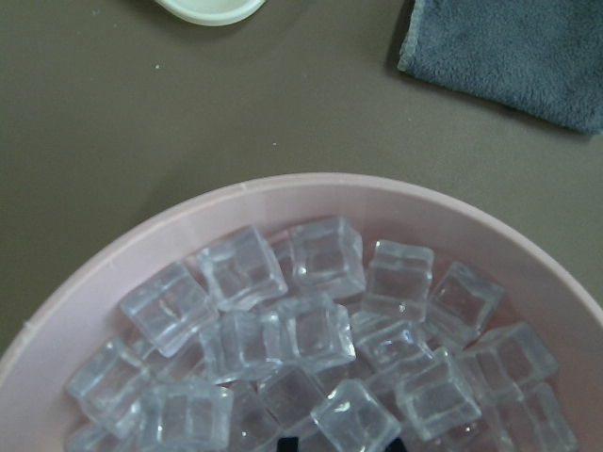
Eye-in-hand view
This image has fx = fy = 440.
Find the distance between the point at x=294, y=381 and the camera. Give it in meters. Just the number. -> 0.163
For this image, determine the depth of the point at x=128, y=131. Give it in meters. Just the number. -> 0.227
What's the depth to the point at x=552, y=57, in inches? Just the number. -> 9.6
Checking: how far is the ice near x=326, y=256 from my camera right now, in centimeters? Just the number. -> 15.3
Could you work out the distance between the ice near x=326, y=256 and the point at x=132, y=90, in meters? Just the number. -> 0.150
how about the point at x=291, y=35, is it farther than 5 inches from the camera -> Yes
